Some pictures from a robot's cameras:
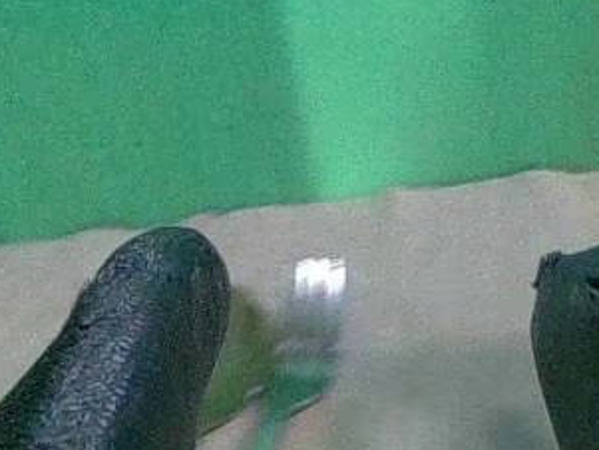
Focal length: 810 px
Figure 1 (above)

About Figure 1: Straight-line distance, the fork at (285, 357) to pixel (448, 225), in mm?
108 mm
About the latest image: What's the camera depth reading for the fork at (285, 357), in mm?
311 mm
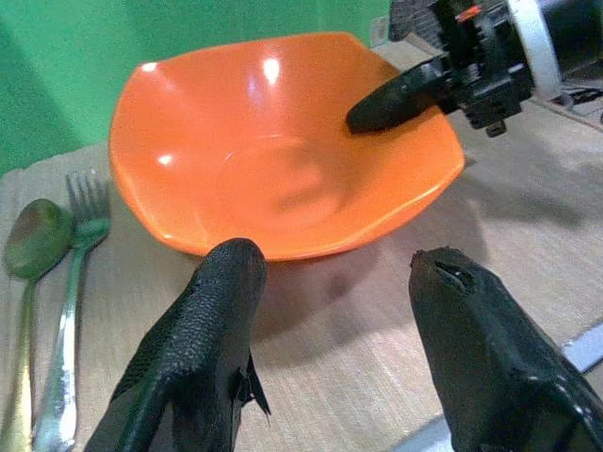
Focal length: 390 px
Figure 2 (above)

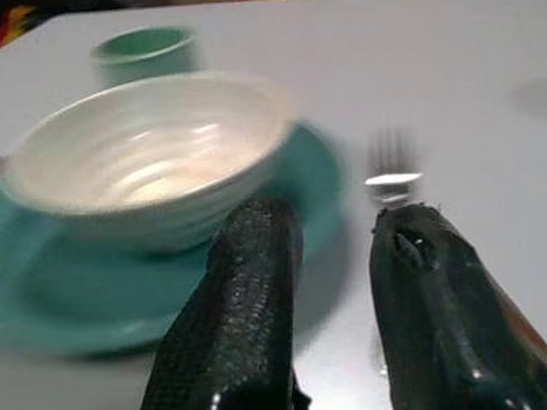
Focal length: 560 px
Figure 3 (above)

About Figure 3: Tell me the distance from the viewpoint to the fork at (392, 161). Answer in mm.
392 mm
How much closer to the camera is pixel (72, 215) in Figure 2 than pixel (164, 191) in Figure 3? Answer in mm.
51 mm
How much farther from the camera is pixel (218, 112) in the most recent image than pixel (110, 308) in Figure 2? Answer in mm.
127 mm
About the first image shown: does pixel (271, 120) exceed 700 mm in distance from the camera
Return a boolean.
false
